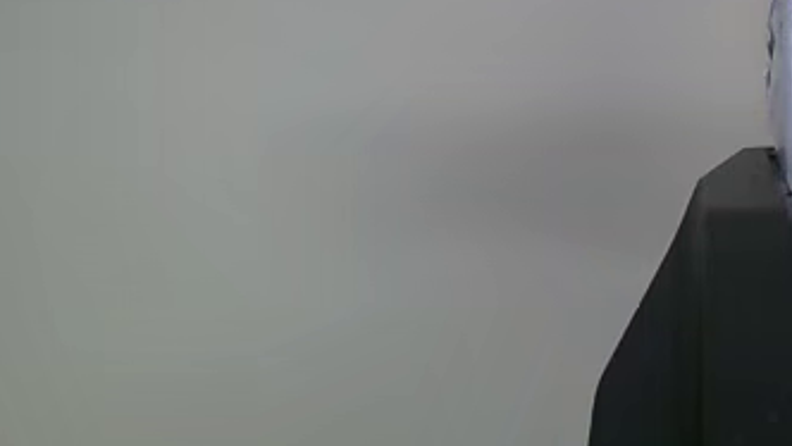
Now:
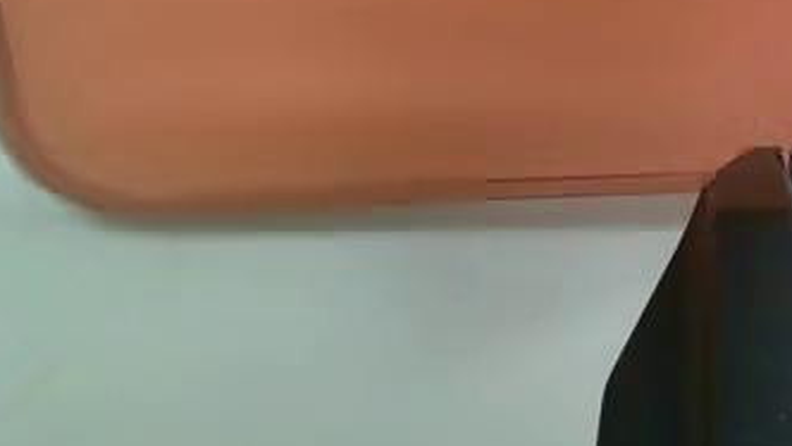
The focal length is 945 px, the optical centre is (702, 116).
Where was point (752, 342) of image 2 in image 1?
on the gripper
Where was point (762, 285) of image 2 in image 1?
on the gripper
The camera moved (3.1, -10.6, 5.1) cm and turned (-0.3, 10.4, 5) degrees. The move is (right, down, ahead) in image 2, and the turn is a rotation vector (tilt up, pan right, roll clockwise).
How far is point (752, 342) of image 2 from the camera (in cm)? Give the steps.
Same point in image 1: it moves with the camera, so can't triangulate
Depth ≈ 6.4 cm
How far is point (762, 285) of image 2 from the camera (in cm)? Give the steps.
Same point in image 1: it moves with the camera, so can't triangulate
Depth ≈ 6.9 cm
